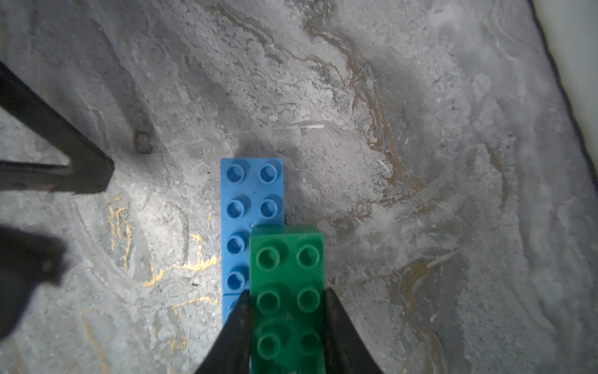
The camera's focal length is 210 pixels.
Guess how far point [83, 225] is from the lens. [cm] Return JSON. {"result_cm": 11}
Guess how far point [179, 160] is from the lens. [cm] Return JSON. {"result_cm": 11}
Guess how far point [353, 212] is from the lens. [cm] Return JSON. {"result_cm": 12}
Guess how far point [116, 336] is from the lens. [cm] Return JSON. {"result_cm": 11}
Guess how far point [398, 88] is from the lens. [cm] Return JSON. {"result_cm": 12}
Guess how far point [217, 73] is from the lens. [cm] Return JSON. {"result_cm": 11}
